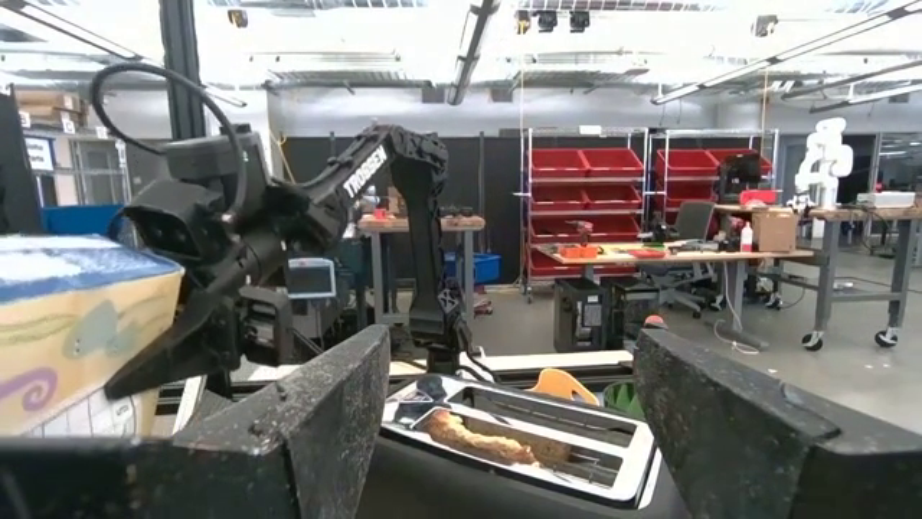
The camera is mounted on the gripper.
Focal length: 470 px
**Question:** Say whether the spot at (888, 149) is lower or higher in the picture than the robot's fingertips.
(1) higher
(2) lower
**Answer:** 1

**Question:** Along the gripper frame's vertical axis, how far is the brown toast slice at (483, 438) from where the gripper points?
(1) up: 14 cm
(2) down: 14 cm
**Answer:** 2

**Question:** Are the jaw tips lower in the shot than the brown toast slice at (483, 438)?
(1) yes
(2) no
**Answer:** 2

